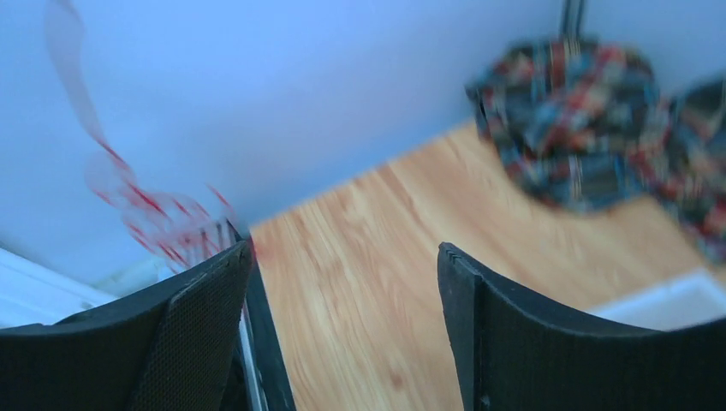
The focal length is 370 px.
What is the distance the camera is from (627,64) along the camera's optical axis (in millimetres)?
560

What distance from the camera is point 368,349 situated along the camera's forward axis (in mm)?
438

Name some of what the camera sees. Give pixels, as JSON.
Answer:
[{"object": "red cable", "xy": [128, 193]}]

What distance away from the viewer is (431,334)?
43.2 centimetres

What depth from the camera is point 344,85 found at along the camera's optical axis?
1.968 ft

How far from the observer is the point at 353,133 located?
660 mm

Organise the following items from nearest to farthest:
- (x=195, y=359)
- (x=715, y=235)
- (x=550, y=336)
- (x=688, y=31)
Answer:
(x=550, y=336) < (x=195, y=359) < (x=715, y=235) < (x=688, y=31)

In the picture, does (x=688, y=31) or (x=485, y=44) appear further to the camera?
(x=485, y=44)

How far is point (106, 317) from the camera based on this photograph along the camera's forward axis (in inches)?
2.88

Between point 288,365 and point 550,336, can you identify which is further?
point 288,365

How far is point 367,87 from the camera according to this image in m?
0.62

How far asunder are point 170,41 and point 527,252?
1.758 ft

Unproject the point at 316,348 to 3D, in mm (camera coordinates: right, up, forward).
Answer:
(-54, -181, 456)

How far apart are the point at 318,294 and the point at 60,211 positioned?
0.41m

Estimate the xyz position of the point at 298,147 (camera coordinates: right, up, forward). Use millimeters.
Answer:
(-106, 96, 636)

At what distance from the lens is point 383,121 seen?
0.67m

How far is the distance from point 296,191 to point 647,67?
0.61 meters

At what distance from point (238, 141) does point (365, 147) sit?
22.7 centimetres
